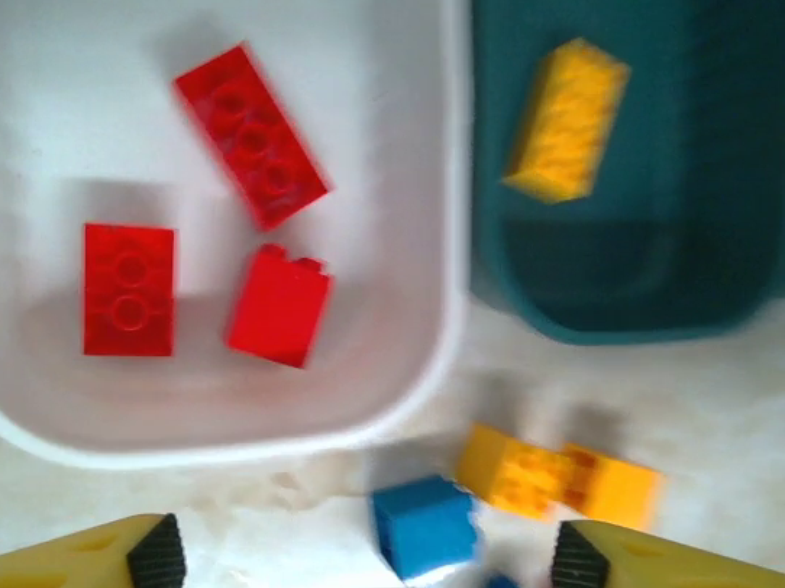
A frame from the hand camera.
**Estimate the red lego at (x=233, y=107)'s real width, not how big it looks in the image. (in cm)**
3.0 centimeters.

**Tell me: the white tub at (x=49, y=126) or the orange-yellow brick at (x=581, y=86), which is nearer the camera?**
The white tub.

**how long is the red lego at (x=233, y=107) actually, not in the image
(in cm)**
6.3 centimeters.

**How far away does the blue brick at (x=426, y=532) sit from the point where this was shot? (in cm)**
24.7 centimeters.

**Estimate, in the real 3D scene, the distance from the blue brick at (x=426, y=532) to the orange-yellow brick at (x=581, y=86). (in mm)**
213 millimeters.

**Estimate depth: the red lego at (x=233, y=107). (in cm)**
21.3 centimeters.

